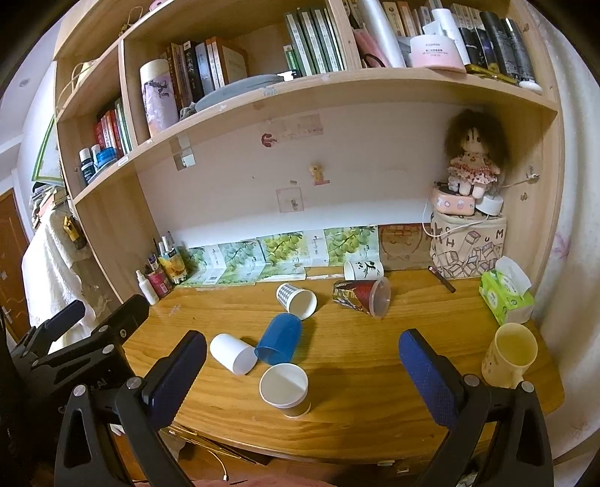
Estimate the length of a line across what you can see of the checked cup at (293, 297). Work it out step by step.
Physical size ≈ 10.2 cm
Endpoints: (277, 288), (315, 310)
Size in pixels = √((315 − 277)² + (310 − 288)²) = 44 px
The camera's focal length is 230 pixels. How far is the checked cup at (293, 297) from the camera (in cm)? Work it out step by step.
Distance = focal length × physical size / size in pixels = 230 × 10.2 / 44 = 53.3 cm
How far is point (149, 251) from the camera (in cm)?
71.9
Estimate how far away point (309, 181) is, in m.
0.588
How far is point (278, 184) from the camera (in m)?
0.608
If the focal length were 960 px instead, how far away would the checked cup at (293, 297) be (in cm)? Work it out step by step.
Distance = focal length × physical size / size in pixels = 960 × 10.2 / 44 = 222.5 cm
